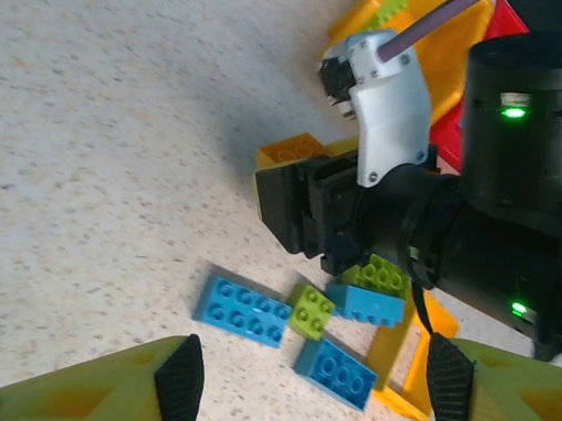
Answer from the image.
(1) Taking image rows numbered from the bottom, is the row of the blue lego at pixel (335, 372) minus the row of the blue brick at pixel (230, 307) positive or negative?
Solution: negative
(2) With the camera looking straight north, which compass direction, west or east, leads from the blue lego at pixel (335, 372) toward the blue brick at pixel (230, 307)?
Solution: west
(3) With a horizontal ruler's zero at the left edge of the photo, which has the smaller reading, the blue brick at pixel (230, 307) or the blue lego at pixel (335, 372)?
Solution: the blue brick
